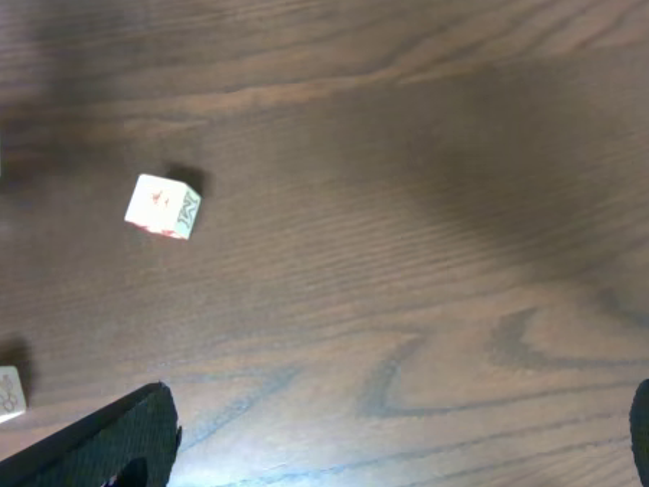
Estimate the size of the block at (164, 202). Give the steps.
Physical size ≈ 3.3 cm
Edges: (155, 233), (172, 181)
Size in pixels = sqrt((172 - 155)^2 + (233 - 181)^2) = 55 px
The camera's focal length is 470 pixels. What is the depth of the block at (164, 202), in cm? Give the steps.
Distance = focal length * physical size / size in pixels = 470 * 3.3 / 55 = 28.2 cm
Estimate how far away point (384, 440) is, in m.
0.294
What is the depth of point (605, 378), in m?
0.311
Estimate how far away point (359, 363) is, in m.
0.302
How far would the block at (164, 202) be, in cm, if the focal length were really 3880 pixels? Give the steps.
Distance = focal length * physical size / size in pixels = 3880 * 3.3 / 55 = 232.8 cm
